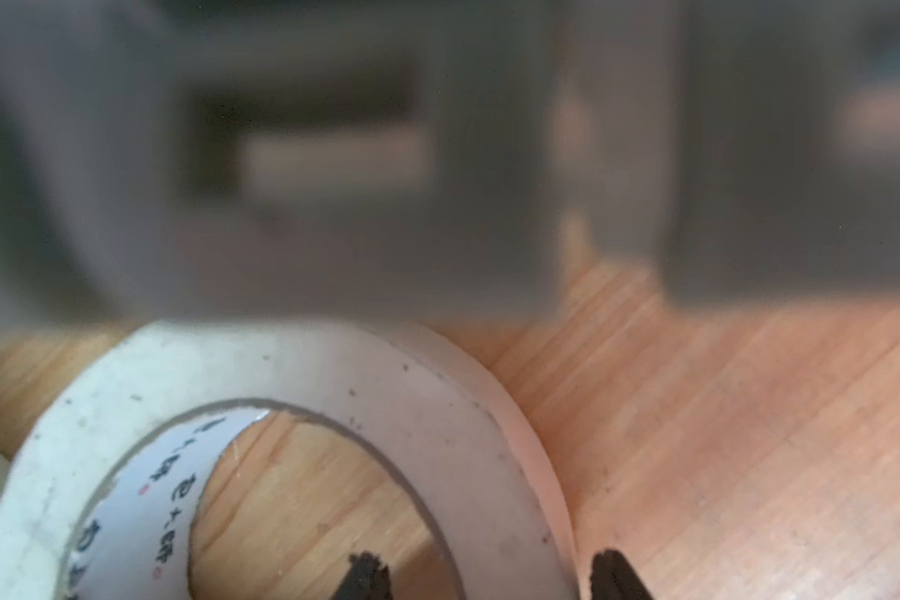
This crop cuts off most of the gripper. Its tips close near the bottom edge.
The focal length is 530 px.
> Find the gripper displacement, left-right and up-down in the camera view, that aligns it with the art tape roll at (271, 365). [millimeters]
left 42 mm / up 29 mm
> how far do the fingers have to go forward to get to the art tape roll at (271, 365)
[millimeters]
20 mm
